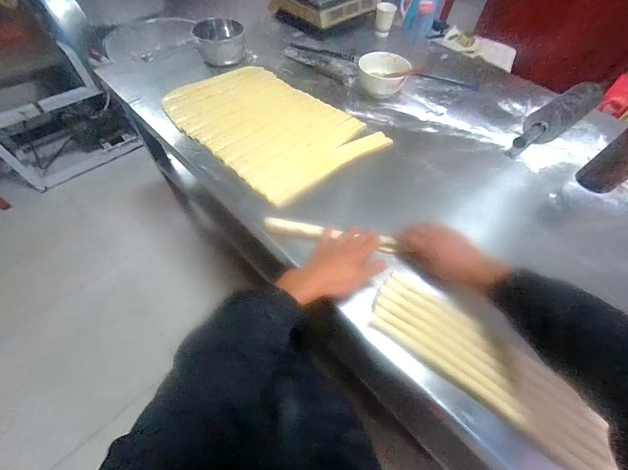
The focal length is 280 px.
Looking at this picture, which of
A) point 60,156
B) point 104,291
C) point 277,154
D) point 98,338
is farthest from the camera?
point 60,156

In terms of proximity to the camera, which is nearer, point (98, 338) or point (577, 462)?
point (577, 462)

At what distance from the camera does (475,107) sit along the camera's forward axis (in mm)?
849

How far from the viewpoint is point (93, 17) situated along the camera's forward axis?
1.729m

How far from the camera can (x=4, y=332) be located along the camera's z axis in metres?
1.089

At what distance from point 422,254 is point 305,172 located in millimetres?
309

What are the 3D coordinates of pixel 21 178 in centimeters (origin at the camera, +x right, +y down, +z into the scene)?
(-174.8, -34.1, 165.9)

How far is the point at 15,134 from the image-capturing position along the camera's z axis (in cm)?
146.9

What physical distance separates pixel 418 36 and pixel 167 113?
1.427 m

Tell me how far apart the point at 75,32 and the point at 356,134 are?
1486mm

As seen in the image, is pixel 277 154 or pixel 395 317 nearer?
pixel 395 317

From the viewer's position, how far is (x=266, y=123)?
2.440 feet

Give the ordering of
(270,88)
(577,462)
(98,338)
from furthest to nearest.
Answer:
(98,338) → (270,88) → (577,462)

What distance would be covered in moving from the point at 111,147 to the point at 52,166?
13.52 inches

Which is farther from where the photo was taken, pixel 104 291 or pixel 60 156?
pixel 60 156

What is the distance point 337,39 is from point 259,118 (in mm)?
554

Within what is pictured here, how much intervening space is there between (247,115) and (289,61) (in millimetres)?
320

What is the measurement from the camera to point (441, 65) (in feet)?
3.094

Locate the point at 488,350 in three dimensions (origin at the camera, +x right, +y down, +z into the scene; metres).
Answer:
(0.266, 0.176, 0.424)

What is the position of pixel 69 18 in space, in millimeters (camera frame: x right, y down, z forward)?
(-1077, -957, 1223)

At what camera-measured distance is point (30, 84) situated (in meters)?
1.385

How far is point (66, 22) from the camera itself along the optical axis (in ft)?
4.015

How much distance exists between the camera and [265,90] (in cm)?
82.5
